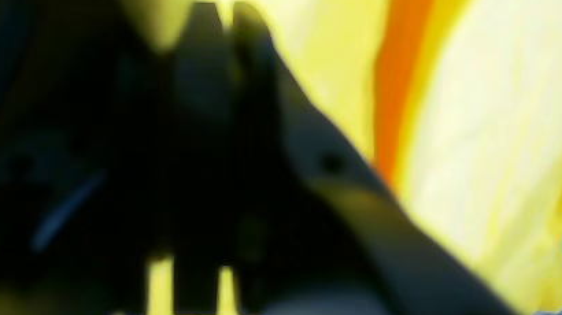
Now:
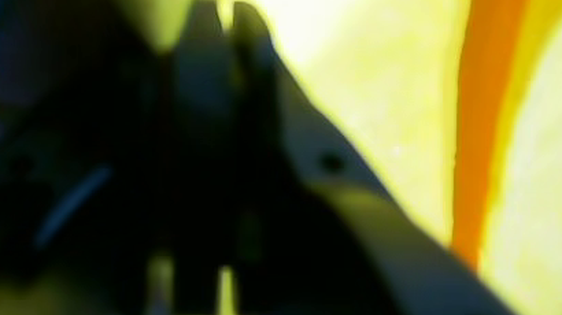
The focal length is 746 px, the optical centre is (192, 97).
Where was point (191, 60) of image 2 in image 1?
on the gripper
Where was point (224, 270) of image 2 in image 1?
on the gripper
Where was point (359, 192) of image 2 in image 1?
on the gripper
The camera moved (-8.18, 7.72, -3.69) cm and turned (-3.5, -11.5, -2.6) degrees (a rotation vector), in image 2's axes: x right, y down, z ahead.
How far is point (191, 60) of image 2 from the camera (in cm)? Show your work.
In image 1: it moves with the camera, so can't triangulate
Depth: about 10.2 cm
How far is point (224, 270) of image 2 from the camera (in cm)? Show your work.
In image 1: it moves with the camera, so can't triangulate
Depth: about 9.9 cm
